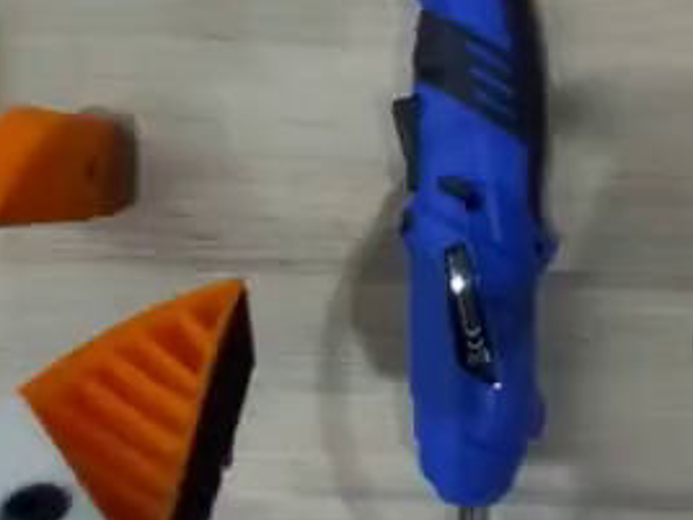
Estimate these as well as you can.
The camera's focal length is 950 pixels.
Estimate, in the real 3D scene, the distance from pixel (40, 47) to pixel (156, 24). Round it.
around 5cm
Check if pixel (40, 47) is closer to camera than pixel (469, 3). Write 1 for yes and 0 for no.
0
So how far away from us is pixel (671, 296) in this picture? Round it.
around 36cm
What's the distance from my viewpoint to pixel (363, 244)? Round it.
around 38cm
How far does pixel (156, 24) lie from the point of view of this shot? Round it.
around 38cm
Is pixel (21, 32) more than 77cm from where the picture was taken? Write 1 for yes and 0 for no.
0
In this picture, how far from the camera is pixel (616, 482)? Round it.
around 37cm
